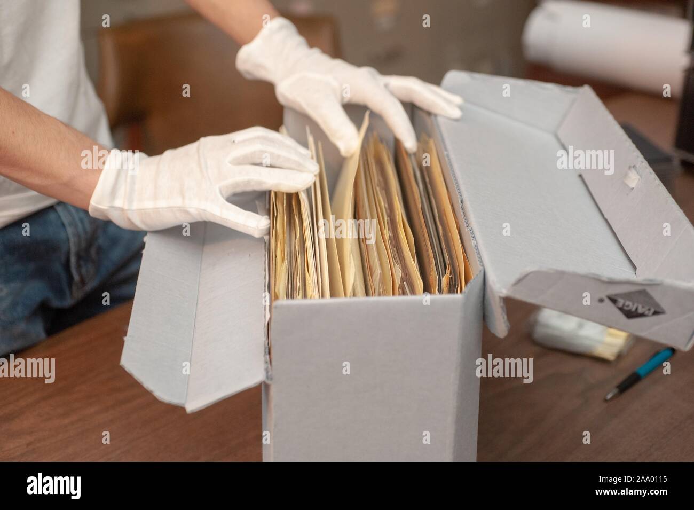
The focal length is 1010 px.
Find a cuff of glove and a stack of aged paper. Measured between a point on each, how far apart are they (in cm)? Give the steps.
Cuff of glove: at (116, 187), depth: about 104.3 cm
Stack of aged paper: at (369, 227), depth: about 93.8 cm
Offset in the image plane: about 26.2 cm
Depth offset = 104.3 - 93.8 = 10.5 cm
Total distance = sqrt(offset in the image plane^2 + depth offset^2) = sqrt(26.2^2 + 10.5^2) = 28.2 cm
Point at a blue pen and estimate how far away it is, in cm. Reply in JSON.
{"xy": [641, 372], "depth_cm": 107.4}
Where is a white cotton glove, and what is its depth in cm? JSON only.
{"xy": [201, 182], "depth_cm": 101.2}
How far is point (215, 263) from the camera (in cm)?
100.0
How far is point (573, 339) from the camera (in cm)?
112.1
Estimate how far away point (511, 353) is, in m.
1.117
